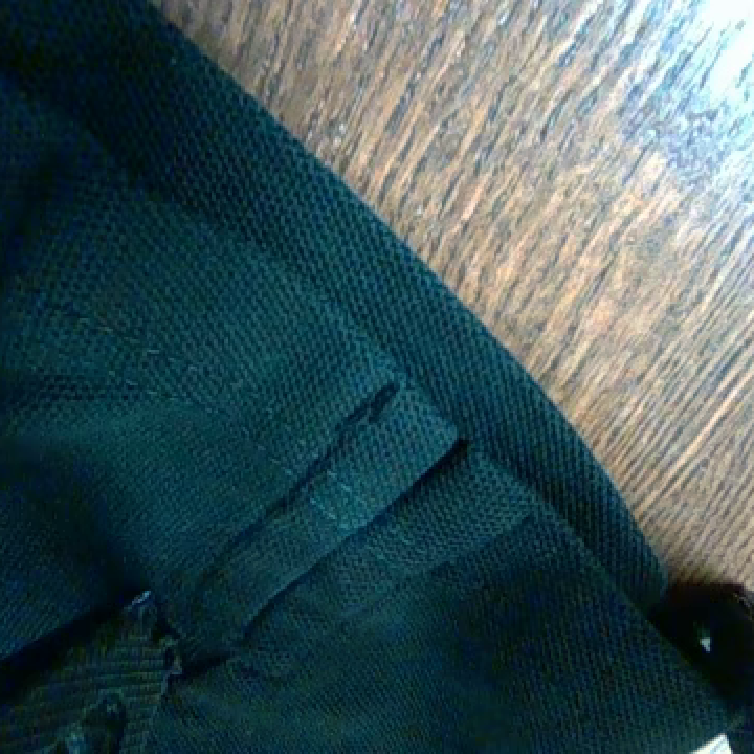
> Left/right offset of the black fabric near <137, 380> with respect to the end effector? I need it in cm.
That's 3.2 centimetres to the left.
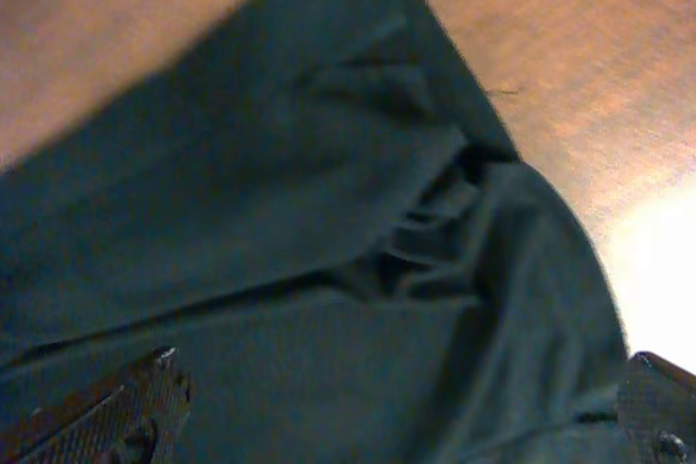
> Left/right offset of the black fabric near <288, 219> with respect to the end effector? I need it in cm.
That's 6.5 centimetres to the left.
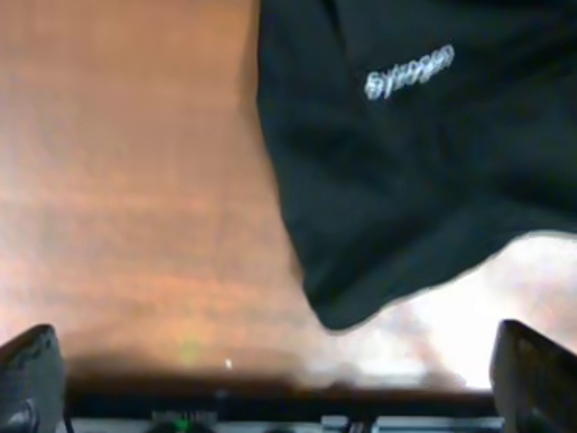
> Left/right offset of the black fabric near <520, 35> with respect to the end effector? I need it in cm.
That's 13.3 centimetres to the right.
